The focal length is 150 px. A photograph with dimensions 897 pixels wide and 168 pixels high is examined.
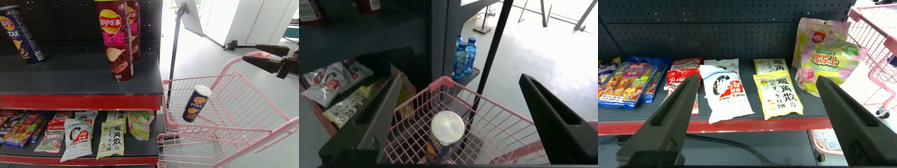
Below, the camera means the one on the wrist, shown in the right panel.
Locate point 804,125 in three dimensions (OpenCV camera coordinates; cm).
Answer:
(17.3, 11.6, 46.2)

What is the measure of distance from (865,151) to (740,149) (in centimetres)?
70.8

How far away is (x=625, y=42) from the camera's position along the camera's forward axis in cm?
56.3

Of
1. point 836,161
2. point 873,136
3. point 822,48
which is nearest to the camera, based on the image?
point 873,136

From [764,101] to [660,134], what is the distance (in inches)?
16.12

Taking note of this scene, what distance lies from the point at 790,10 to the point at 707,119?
1.395 feet

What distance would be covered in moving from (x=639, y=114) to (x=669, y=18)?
0.318m

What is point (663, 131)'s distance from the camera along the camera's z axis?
7.5 cm

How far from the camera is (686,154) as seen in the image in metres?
0.712

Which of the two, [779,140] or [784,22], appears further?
[779,140]

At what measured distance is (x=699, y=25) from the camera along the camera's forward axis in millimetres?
521

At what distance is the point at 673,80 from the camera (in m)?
0.505

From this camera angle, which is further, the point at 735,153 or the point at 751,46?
the point at 735,153

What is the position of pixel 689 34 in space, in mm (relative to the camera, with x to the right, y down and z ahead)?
(-202, -187, 543)

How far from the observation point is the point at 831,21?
0.488m

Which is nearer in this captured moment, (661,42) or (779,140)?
(661,42)

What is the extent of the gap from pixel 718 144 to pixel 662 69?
421 mm

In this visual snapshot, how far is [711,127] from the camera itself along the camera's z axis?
44.0 centimetres

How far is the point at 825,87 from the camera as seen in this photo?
11.6cm

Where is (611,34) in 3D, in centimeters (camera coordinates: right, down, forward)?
(-48.3, -18.7, 54.6)

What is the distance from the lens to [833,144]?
74.0 cm

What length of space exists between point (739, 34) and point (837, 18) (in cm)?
33.7

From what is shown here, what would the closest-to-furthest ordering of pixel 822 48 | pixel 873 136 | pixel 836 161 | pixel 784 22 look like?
pixel 873 136, pixel 822 48, pixel 784 22, pixel 836 161
